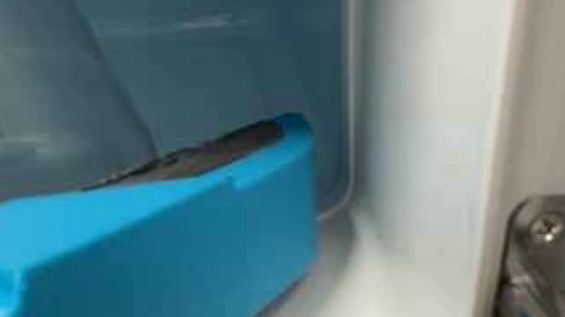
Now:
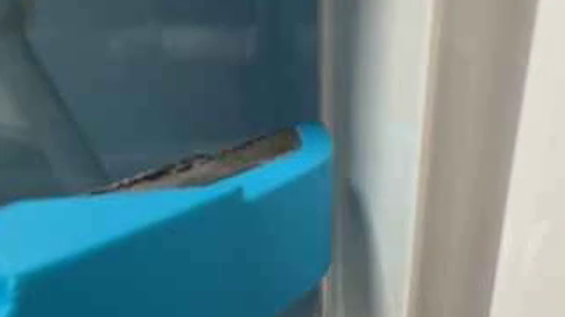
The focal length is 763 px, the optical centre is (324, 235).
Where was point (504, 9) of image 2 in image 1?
out of view
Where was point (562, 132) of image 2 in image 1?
out of view
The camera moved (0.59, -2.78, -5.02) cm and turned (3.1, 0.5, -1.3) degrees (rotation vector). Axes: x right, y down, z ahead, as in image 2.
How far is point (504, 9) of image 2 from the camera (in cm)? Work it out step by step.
Match in image 1: out of view, so can't triangulate
Depth by eye ~ 11.8 cm
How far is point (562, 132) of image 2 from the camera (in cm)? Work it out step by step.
Match in image 1: out of view, so can't triangulate
Depth by eye ~ 11.5 cm
